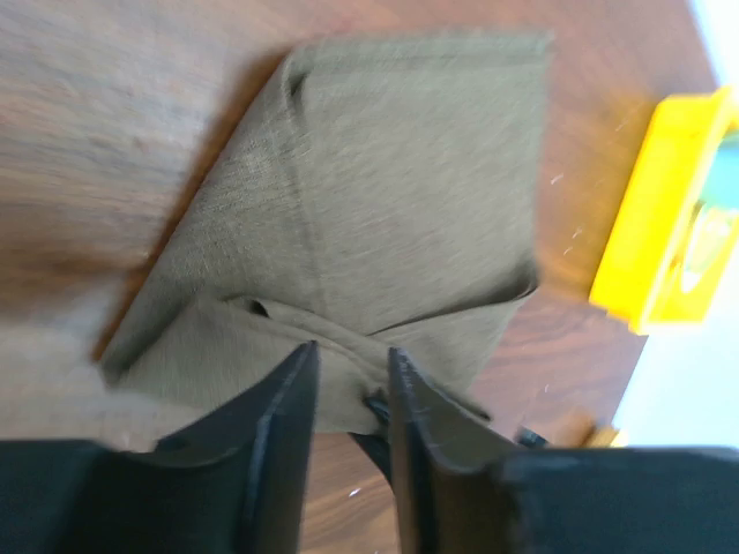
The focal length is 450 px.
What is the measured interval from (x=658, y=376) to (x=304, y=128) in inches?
32.00

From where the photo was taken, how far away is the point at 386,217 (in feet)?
0.816

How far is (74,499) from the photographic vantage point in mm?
32

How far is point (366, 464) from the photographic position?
311 mm

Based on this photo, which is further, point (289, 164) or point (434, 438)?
point (289, 164)

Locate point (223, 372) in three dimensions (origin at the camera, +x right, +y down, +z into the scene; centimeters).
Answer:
(-7.1, 4.2, 20.6)

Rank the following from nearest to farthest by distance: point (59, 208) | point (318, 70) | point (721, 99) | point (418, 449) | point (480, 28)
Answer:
1. point (418, 449)
2. point (59, 208)
3. point (318, 70)
4. point (480, 28)
5. point (721, 99)

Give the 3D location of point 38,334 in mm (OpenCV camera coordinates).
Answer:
(-117, 18, 154)

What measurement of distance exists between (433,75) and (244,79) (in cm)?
10.9

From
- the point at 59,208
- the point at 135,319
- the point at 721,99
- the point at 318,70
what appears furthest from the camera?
the point at 721,99

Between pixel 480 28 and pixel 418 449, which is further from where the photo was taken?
pixel 480 28

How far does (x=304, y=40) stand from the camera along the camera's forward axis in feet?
0.609

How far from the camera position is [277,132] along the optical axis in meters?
0.190

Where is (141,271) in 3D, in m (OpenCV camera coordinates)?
(-0.090, -0.003, 0.171)

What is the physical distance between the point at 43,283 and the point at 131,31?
88 mm

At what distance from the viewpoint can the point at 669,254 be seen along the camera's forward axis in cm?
43.6

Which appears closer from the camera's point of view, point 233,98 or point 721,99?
point 233,98

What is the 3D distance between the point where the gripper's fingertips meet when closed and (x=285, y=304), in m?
0.082

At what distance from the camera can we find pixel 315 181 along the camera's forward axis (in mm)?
211

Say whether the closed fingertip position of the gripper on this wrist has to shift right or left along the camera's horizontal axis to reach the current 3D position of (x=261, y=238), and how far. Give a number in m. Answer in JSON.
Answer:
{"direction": "left", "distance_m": 0.043}

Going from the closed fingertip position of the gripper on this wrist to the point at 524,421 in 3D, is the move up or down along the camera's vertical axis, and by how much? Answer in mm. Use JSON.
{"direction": "down", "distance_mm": 129}

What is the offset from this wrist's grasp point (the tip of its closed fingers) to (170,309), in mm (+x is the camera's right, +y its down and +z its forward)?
(-76, -13, 33)

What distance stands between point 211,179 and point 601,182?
0.378 meters

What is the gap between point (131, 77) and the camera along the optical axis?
14.9 cm

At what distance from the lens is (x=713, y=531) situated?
0.030m

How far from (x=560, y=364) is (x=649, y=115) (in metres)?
0.276

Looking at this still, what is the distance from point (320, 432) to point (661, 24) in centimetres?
46.2
